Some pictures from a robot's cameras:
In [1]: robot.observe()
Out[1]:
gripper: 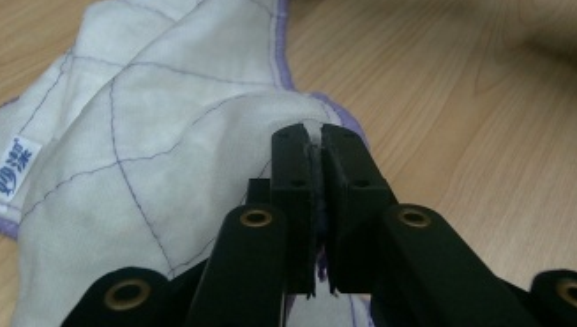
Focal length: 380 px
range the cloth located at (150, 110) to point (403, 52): 14.8 cm.
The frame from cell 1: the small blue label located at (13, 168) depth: 16.2 cm.
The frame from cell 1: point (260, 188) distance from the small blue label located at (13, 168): 13.3 cm.
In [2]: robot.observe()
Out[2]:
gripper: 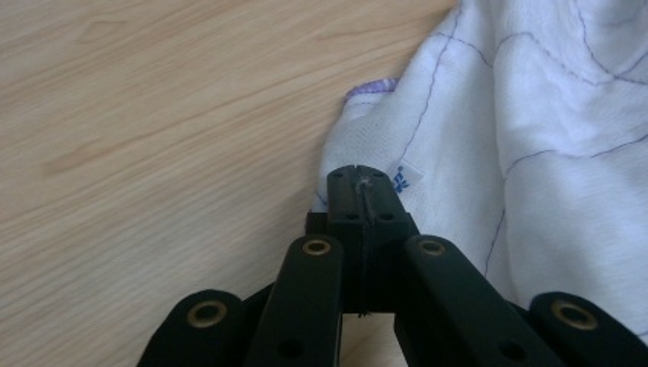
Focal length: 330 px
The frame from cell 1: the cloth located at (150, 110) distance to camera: 17.0 cm.
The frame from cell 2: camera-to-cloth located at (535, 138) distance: 10.1 cm.
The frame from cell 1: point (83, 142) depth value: 15.7 cm.
